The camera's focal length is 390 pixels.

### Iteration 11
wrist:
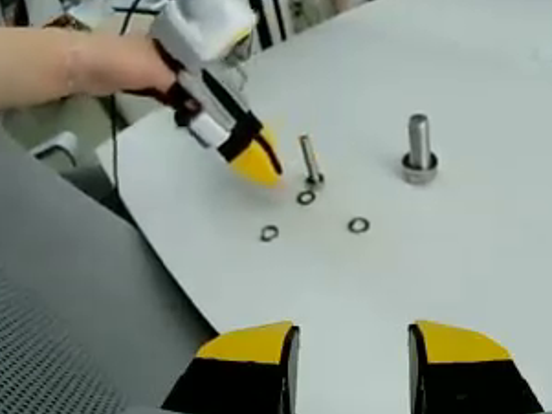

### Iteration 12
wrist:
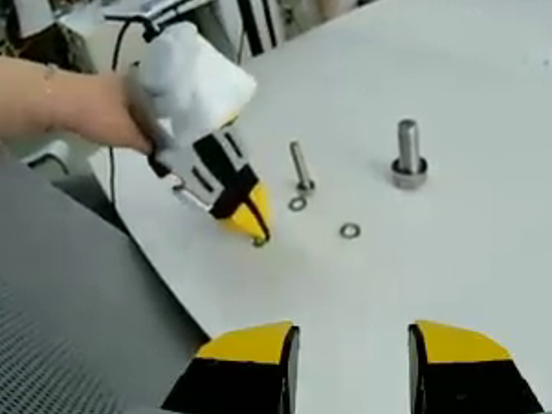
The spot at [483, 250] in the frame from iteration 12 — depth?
29.4 centimetres
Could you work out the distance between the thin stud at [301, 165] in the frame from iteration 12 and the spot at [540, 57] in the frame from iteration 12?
45.6 centimetres
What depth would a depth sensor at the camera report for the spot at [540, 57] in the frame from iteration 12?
49.2 centimetres
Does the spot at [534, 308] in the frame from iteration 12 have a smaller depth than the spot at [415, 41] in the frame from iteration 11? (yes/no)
Yes
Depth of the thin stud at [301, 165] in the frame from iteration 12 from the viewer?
39.6 centimetres
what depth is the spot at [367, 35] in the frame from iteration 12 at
69.3 centimetres
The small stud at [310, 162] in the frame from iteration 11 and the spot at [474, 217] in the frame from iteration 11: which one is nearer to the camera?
The spot at [474, 217] in the frame from iteration 11
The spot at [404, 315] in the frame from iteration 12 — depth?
27.6 centimetres
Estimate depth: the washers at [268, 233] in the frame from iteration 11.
37.3 centimetres
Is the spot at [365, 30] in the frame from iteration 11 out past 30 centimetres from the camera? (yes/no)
Yes
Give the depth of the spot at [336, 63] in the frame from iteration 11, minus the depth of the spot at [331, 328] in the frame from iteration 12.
31.5 centimetres
